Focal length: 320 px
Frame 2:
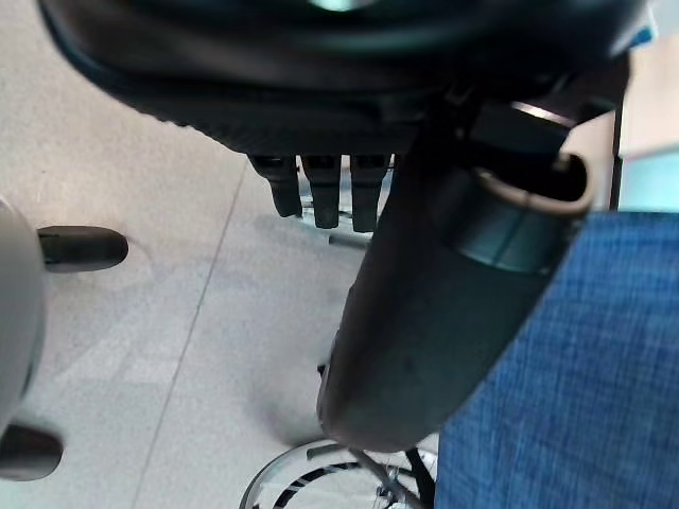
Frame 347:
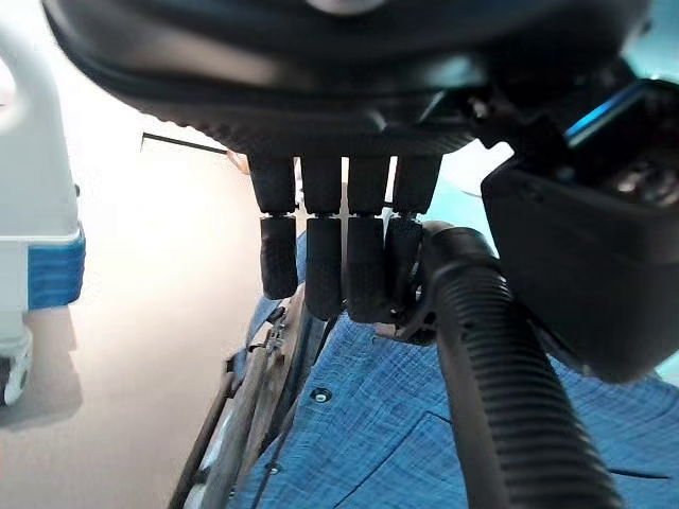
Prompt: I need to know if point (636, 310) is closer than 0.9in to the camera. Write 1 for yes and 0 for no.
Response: 0

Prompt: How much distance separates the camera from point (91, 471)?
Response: approximately 22.3in

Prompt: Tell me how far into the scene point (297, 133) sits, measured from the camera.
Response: approximately 2.7in

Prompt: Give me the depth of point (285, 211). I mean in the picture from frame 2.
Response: approximately 6.8in

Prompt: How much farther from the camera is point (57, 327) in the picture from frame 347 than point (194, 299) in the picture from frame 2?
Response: 5.9in

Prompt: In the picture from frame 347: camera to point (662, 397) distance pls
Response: approximately 7.1in

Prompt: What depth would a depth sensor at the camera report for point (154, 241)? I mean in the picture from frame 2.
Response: approximately 21.8in

